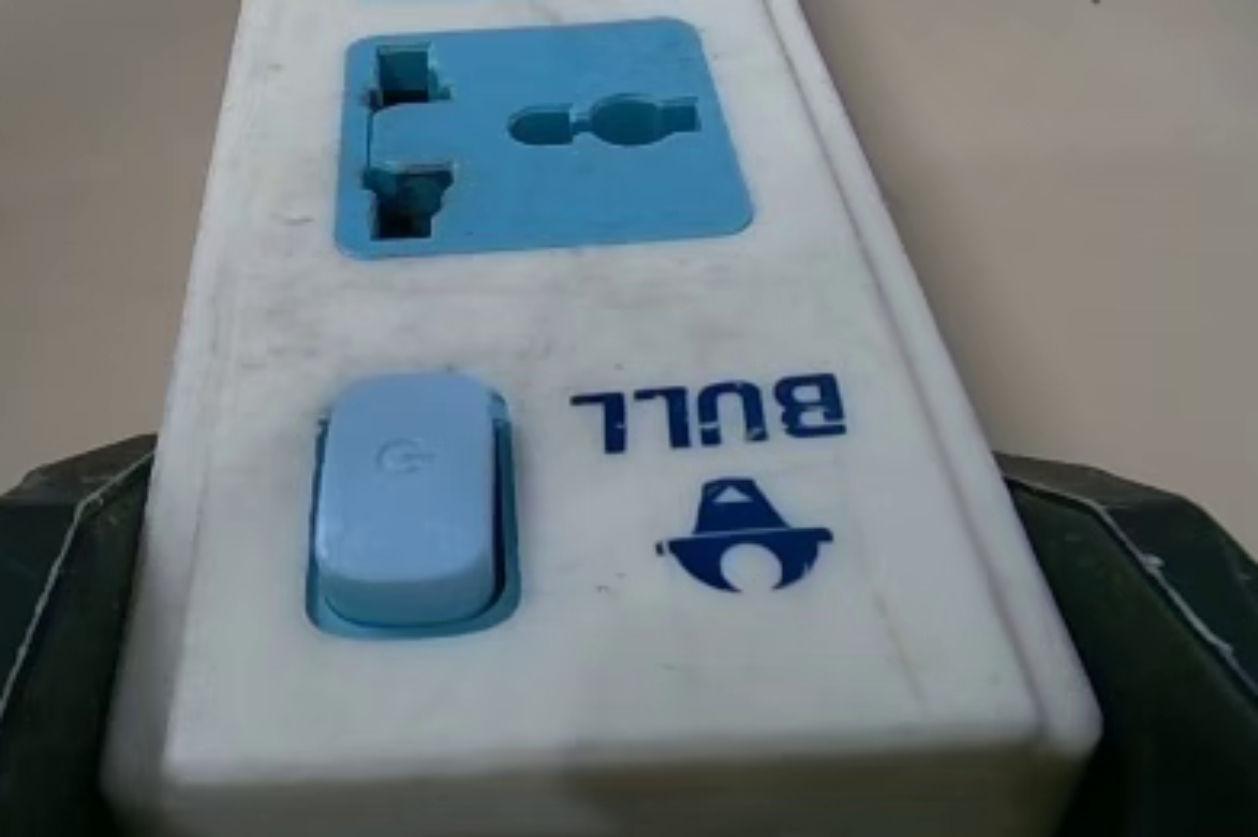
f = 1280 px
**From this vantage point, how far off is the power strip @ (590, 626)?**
6.9 cm

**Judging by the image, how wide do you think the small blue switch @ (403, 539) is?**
1.0 cm

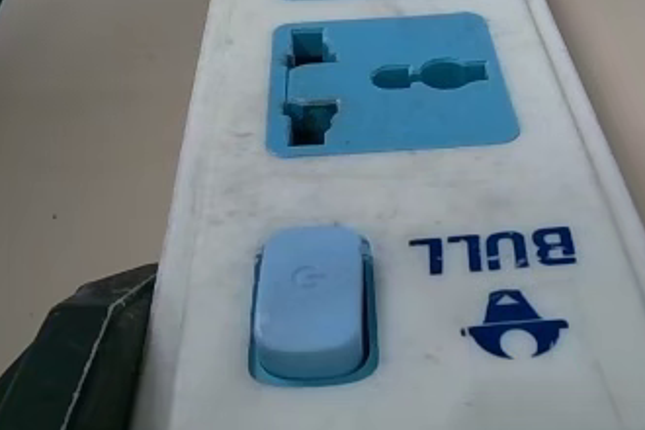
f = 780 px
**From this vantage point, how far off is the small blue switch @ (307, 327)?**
7.0 cm

